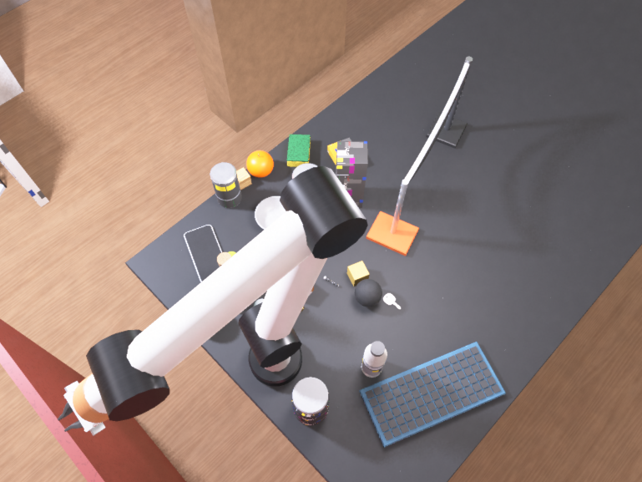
[request] the keyboard at x=431, y=393 further than 2.3 meters from cam
Write 1 for yes and 0 for no.
[reply] 0
[request] How far is the surface at x=148, y=236 from where the picture was taken? In m, please. Leave out the unit.
[reply] 2.28
[request] I'd like to know which is nearer the camera: the ball at x=368, y=292 or the surface at x=149, y=435.
[reply] ball at x=368, y=292
[request] Can you tell if the box at x=352, y=168 is more than 2 meters away from the camera? Write 1 for yes and 0 for no.
[reply] 0
[request] If you measured from the camera, how much farther would the surface at x=14, y=411 be than the surface at x=392, y=297? In m, please. Leave out the unit.
[reply] 0.59
